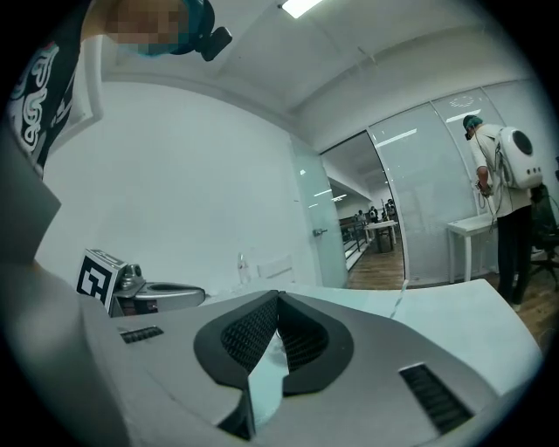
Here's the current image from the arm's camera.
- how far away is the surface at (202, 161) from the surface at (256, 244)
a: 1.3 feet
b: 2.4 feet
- b: 2.4 feet
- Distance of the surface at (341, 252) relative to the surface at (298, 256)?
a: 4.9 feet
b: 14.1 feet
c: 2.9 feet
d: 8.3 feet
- c: 2.9 feet
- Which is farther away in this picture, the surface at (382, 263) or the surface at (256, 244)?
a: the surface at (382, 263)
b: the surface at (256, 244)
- a: the surface at (382, 263)
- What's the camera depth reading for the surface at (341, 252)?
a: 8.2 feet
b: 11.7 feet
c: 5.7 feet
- c: 5.7 feet
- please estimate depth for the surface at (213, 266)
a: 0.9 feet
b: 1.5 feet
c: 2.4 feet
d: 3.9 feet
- c: 2.4 feet
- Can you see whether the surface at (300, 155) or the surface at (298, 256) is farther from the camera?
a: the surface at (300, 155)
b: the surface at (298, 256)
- a: the surface at (300, 155)
